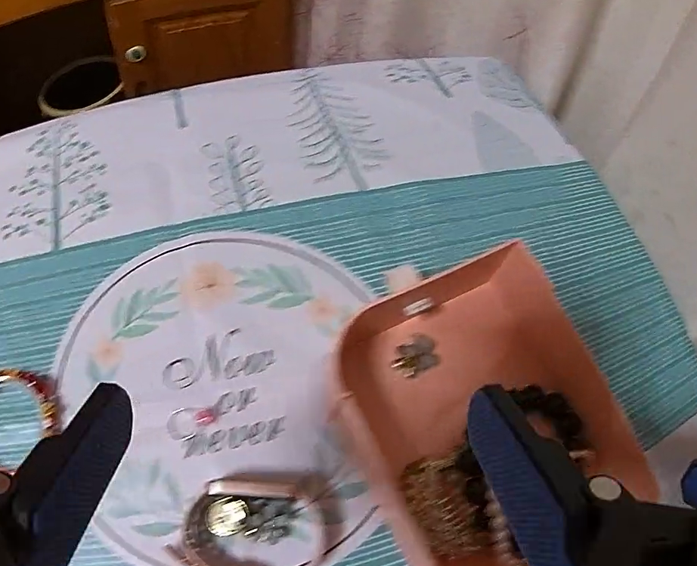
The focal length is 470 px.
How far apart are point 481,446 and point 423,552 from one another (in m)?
0.095

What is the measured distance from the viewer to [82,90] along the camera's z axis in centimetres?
92.0

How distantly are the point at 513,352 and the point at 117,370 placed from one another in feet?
0.748

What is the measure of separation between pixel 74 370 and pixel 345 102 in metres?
0.278

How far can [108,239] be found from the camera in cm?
26.6

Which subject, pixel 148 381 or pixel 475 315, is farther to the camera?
pixel 475 315

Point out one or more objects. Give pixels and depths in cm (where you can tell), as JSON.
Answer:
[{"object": "bench", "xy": [562, 215], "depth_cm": 32.9}, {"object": "red bracelet", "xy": [5, 415]}, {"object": "small flower brooch", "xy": [416, 356], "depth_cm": 25.6}, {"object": "watch", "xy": [232, 516], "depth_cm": 19.7}, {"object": "pink tray", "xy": [523, 313], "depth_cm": 26.4}, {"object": "black bead bracelet", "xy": [562, 415]}]

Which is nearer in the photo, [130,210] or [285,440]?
[285,440]

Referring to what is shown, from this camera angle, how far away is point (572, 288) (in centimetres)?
29.9

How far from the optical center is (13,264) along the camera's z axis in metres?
0.246

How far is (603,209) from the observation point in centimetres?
34.1

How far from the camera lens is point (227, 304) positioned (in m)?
0.258

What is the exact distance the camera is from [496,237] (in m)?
0.308

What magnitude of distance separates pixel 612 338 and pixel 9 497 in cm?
33.0

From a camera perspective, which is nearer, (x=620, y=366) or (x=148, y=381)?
(x=148, y=381)

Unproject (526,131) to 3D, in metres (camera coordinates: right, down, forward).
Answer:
(0.158, -0.129, 0.371)

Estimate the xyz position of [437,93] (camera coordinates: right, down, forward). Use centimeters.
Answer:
(8.0, -16.3, 37.6)

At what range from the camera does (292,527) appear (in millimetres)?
206
